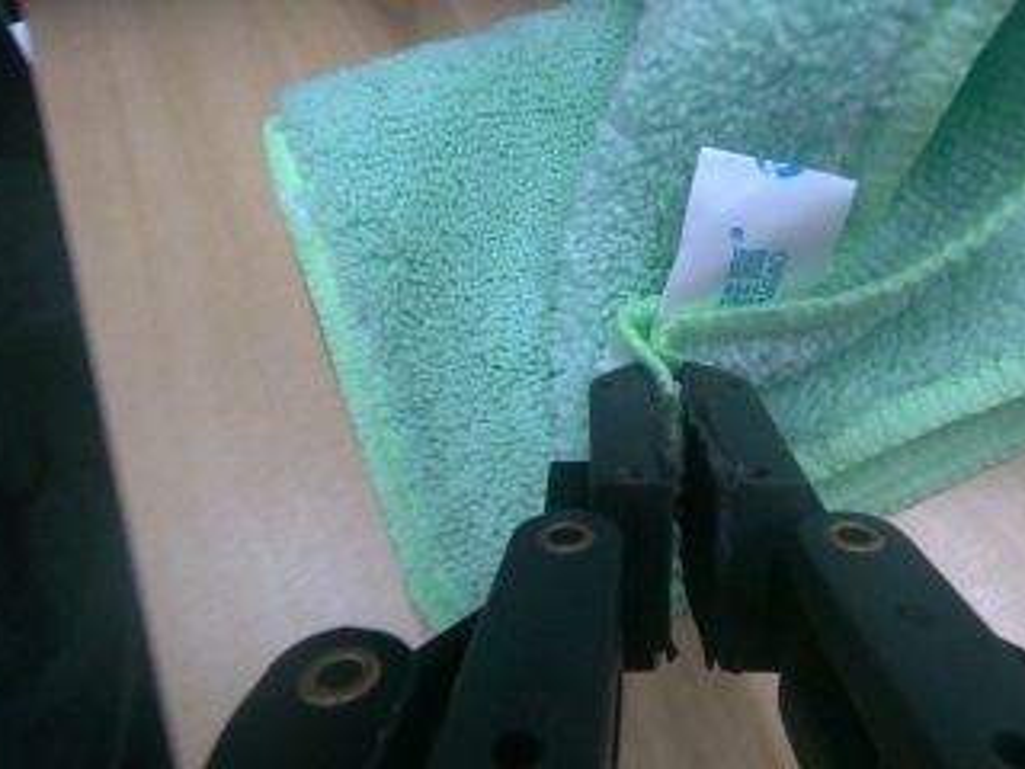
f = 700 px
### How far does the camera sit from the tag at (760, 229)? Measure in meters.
approximately 0.094 meters

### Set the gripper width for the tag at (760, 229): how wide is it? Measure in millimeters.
approximately 21 millimeters

